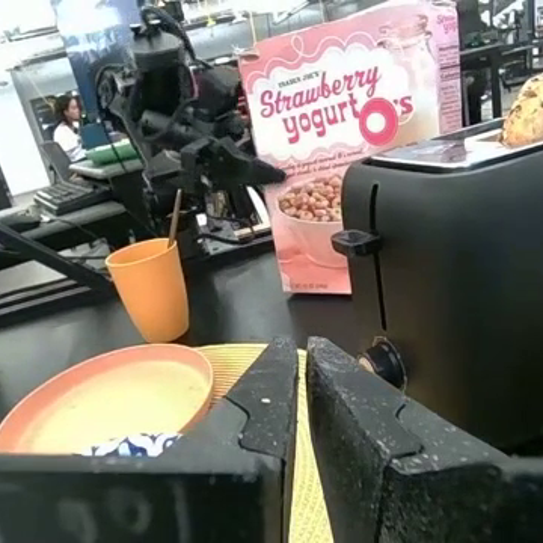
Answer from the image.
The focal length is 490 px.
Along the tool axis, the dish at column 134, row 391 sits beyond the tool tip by 12 in.
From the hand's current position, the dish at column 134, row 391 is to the left.
